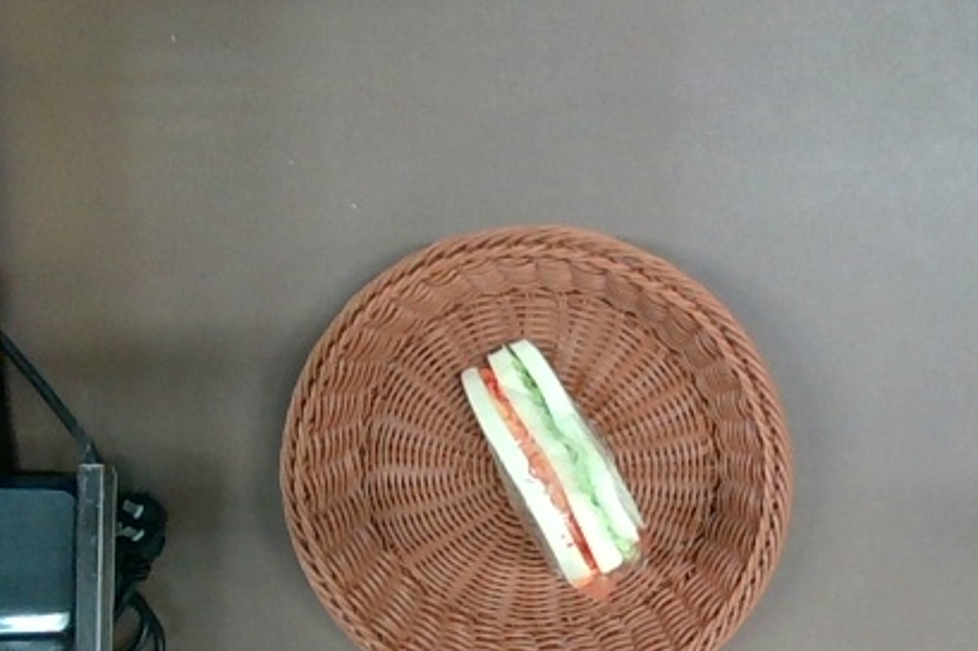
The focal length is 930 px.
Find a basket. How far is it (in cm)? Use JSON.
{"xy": [374, 546], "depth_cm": 57.8}
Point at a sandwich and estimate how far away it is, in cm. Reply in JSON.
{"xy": [553, 463], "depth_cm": 48.9}
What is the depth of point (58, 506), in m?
0.526
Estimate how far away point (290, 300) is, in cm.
56.4
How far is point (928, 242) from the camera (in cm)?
54.8
